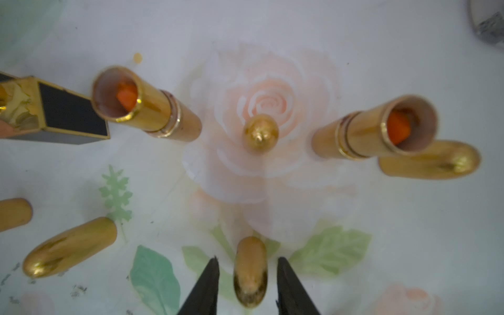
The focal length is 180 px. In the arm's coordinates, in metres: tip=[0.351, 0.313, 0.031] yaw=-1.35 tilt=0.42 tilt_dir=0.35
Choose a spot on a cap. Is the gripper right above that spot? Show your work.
Cap: at (250, 271)
Spot straight below the gripper: (248, 265)
Error right in the image ≈ 0.001 m
Error up in the image ≈ 0.002 m
Image right, in the arm's axes = (cos(yaw), sin(yaw)) = (cos(-1.35), sin(-1.35)) = (0.219, -0.976)
Image up, in the arm's axes = (-sin(yaw), cos(yaw)) = (0.976, 0.219)
Move = error right × image right + error up × image up = 0.001 × (0.219, -0.976) + 0.002 × (0.976, 0.219) = (0.002, -0.001) m
New position = tip + move = (0.351, 0.313) + (0.002, -0.001) = (0.353, 0.312) m
Length of the move = √(0.002² + (-0.001)²) = 0.002 m
Lined up (within 0.02 m)? 0.002 < 0.02, so yes
